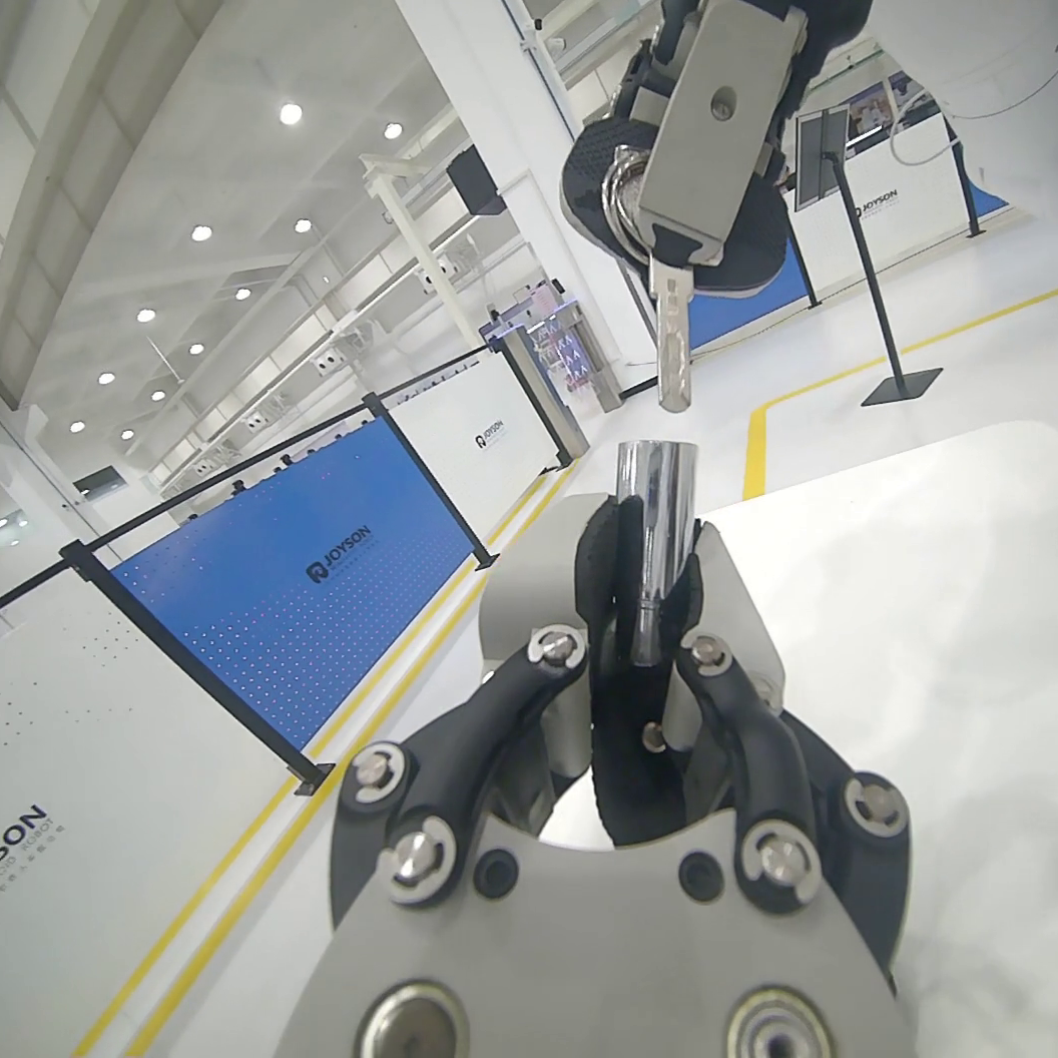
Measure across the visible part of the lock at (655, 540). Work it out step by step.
Real size ≈ 4.8 cm
Endpoints: (653, 662), (657, 440)
Size in pixels = √((657 - 653)² + (662 - 440)²) = 222 px
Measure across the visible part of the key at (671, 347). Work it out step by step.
Real size ≈ 3.2 cm
Endpoints: (671, 268), (671, 412)
Size in pixels = 412 - 268 = 144 px
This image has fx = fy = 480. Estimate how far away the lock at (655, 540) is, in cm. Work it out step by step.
Distance from the camera = focal length · real size / size in pixels = 480 · 4.8 / 222 = 10.4 cm
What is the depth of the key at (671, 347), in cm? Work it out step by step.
Distance from the camera = focal length · real size / size in pixels = 480 · 3.2 / 144 = 10.7 cm
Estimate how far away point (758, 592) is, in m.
0.530
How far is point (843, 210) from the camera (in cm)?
425.1
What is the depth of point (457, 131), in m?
4.700
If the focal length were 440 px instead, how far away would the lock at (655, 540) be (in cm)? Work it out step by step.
Distance from the camera = focal length · real size / size in pixels = 440 · 4.8 / 222 = 9.5 cm
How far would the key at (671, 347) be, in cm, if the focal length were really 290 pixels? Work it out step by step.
Distance from the camera = focal length · real size / size in pixels = 290 · 3.2 / 144 = 6.4 cm
